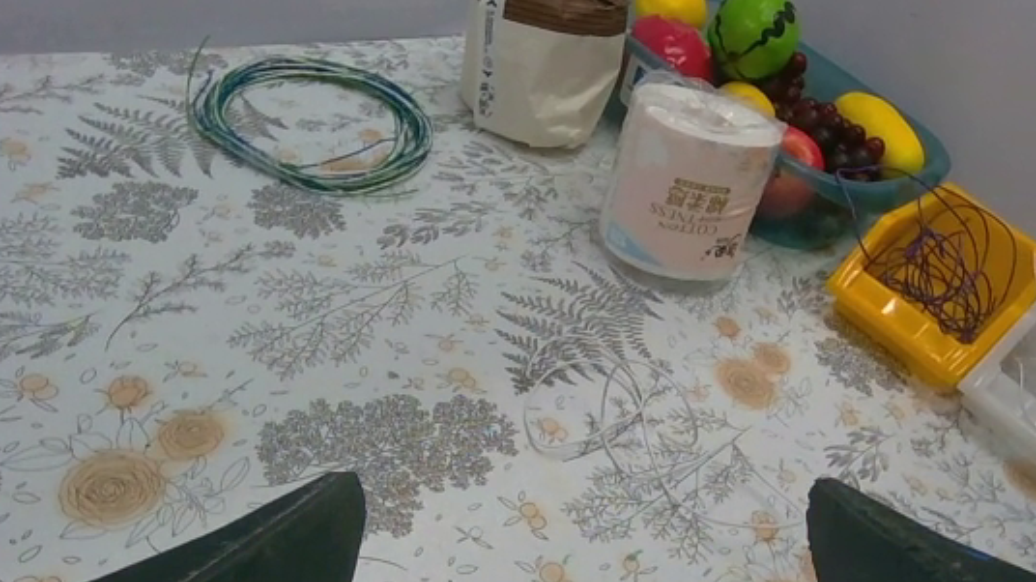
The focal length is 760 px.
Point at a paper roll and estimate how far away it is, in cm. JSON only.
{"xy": [696, 153], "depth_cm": 48.6}
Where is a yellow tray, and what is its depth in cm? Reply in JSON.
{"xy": [895, 321], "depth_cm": 56.1}
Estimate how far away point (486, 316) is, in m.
0.478
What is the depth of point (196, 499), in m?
0.335
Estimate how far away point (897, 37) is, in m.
0.755
